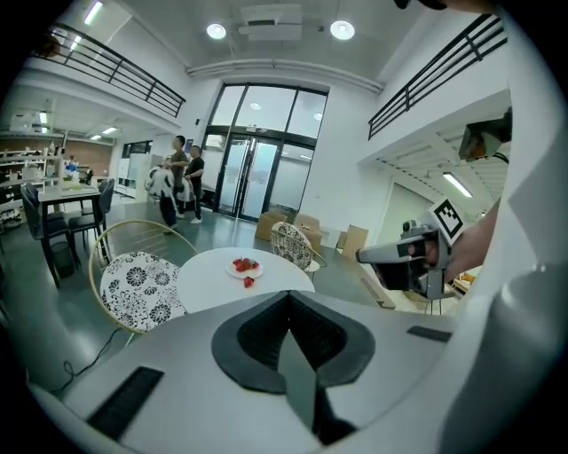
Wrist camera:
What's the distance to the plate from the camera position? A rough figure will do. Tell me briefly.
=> 48cm, roughly.
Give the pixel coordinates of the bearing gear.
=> This photo doesn't show any bearing gear.
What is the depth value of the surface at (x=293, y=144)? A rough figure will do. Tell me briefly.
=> The surface at (x=293, y=144) sits about 314cm away.
